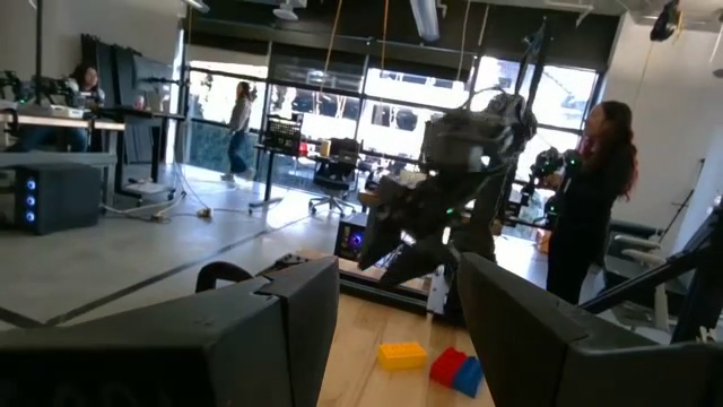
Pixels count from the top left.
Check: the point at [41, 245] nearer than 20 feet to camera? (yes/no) Yes
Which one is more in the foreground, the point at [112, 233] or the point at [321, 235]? The point at [112, 233]
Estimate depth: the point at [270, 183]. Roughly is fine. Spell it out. Fifteen feet
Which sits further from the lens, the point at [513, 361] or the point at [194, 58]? The point at [194, 58]
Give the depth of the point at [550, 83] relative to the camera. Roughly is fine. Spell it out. Fourteen feet
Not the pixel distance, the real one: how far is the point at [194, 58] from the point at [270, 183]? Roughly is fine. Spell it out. Seven feet
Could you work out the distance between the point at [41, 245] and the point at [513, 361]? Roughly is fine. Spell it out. Eleven feet
